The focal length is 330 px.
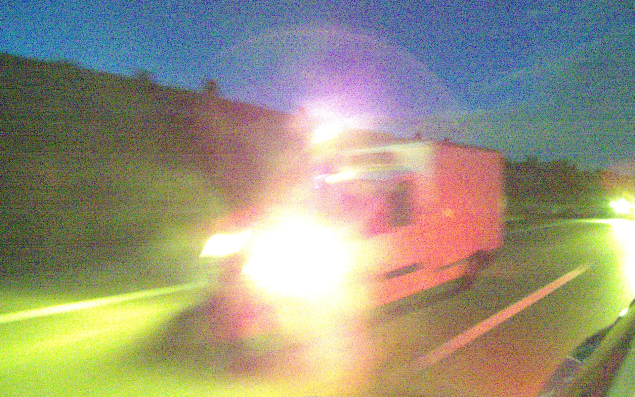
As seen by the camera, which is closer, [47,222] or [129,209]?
[47,222]

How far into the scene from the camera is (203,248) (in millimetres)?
9060

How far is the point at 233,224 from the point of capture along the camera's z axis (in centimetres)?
1401

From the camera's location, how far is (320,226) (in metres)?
4.08

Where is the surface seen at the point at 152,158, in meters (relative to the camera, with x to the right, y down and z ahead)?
(-7.81, -1.67, 15.99)

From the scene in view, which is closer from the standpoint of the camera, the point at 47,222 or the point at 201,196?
the point at 47,222

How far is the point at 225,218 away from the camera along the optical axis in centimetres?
1423

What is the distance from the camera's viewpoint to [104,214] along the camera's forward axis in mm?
11862

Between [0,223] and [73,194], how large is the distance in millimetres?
2277

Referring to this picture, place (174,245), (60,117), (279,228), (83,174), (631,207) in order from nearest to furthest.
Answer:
(279,228) < (174,245) < (83,174) < (60,117) < (631,207)

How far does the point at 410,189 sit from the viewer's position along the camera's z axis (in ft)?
15.6

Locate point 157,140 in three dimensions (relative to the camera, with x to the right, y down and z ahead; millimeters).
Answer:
(-8208, -2764, 17313)

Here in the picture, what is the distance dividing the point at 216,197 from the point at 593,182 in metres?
94.3

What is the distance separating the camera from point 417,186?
504cm

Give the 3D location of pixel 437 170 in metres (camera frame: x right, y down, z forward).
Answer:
(1.83, -0.34, 4.83)

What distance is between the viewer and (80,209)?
459 inches

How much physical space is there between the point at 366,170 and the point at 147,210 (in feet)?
33.6

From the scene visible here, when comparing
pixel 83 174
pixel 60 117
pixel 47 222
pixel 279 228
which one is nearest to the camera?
pixel 279 228

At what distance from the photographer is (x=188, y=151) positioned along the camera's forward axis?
1761 cm

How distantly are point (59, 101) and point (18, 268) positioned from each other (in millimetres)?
13241

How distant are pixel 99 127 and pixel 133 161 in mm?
3644

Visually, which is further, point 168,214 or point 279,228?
point 168,214

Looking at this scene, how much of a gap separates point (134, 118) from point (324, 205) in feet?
58.7
